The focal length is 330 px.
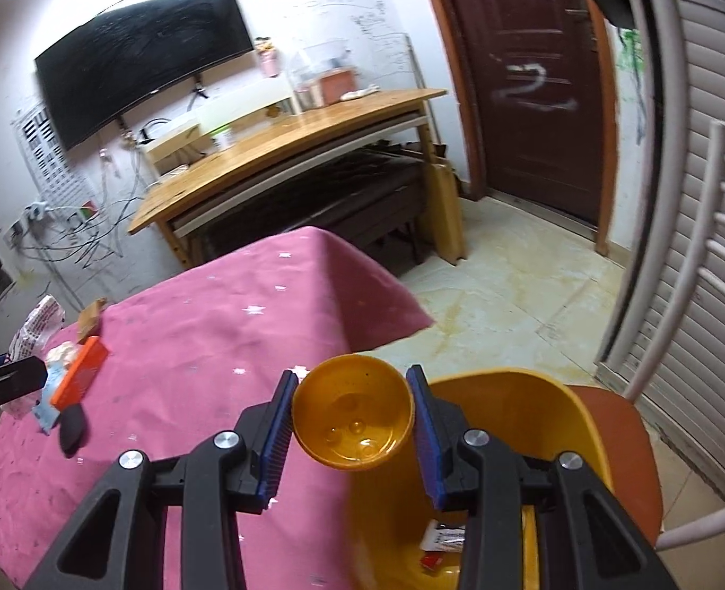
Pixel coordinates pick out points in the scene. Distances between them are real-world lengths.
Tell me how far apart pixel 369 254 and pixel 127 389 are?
4.748 ft

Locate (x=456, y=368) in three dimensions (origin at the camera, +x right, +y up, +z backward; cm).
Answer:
(30.9, -23.9, -101.9)

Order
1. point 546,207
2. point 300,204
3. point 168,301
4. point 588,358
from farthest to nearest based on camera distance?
1. point 546,207
2. point 300,204
3. point 588,358
4. point 168,301

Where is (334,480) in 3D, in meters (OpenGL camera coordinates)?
(-0.013, -0.089, -0.138)

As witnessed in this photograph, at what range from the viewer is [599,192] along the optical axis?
113.1 centimetres

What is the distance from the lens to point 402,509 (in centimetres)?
34.5

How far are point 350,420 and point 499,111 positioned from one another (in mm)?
1745

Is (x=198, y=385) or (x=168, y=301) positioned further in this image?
(x=168, y=301)

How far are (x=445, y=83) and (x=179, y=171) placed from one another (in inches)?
56.19

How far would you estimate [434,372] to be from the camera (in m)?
1.032

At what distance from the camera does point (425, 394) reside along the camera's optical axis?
9.8 centimetres

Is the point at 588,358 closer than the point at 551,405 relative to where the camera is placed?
No

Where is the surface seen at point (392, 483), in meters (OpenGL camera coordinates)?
(0.036, -0.215, -0.327)

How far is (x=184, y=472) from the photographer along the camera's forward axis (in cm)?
6.4

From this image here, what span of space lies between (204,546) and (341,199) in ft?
3.557

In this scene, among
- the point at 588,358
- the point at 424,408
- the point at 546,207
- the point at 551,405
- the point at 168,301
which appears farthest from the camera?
the point at 546,207

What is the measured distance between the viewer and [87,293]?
1222 mm

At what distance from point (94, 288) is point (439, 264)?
171.5 centimetres

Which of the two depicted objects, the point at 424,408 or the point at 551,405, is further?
the point at 551,405

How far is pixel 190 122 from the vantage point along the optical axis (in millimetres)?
1111

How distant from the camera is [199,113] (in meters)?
1.145

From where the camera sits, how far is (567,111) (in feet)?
3.457

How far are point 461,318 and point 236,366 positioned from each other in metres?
1.068
